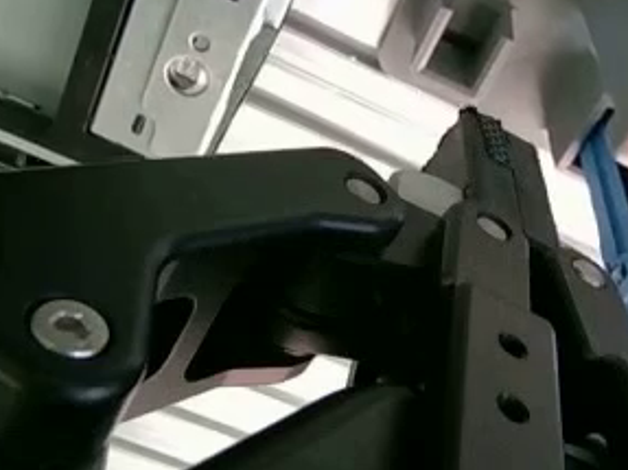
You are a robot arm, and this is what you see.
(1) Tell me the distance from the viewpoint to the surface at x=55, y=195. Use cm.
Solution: 9.2 cm
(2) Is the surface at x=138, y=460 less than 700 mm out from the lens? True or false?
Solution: true
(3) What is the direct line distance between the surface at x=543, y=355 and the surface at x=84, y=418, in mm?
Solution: 48 mm
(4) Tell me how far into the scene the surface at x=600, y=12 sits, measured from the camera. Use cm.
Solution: 30.3 cm
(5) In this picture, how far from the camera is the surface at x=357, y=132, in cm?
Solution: 38.6 cm
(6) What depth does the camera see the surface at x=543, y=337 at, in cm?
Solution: 9.6 cm
